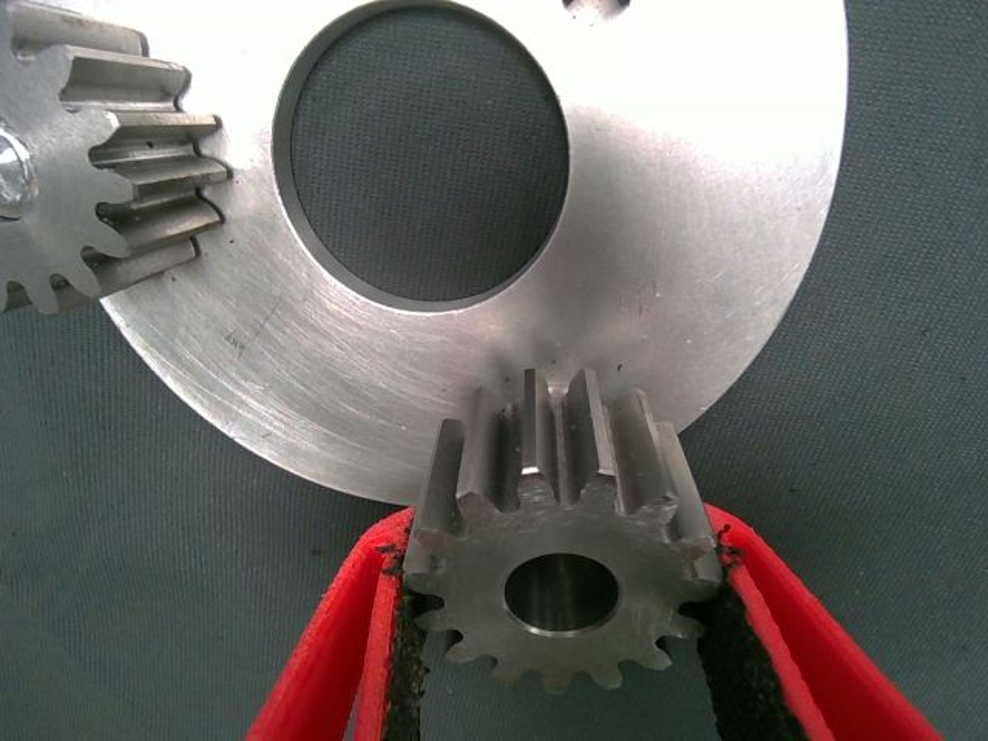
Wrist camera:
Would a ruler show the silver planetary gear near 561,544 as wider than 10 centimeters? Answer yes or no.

No

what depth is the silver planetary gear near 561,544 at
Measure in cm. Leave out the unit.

7.4

